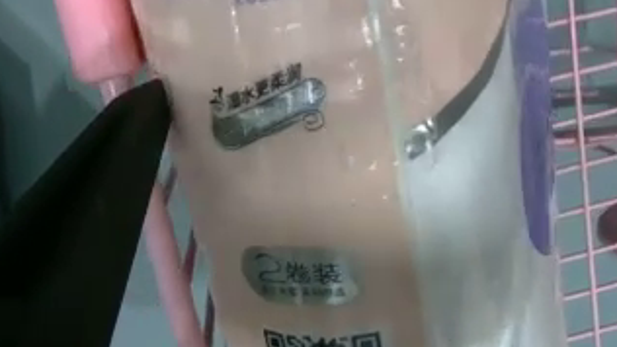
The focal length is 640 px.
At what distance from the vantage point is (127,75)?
0.496ft

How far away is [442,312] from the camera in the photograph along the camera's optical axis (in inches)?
5.48

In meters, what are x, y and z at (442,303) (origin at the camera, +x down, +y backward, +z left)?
(0.028, -0.139, -0.029)

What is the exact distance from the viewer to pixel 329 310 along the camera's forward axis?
0.138m

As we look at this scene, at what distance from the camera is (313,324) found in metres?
0.140

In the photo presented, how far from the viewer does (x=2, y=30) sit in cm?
80.1

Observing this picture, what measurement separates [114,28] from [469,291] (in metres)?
0.100

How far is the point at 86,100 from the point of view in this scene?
82.9cm

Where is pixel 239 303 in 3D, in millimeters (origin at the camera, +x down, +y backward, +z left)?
(29, -146, 15)

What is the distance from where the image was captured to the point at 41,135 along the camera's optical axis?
0.845m

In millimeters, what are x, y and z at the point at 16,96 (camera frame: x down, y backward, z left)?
(-98, -828, 365)

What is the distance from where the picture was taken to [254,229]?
13.3 cm

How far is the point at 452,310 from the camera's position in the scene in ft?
0.462
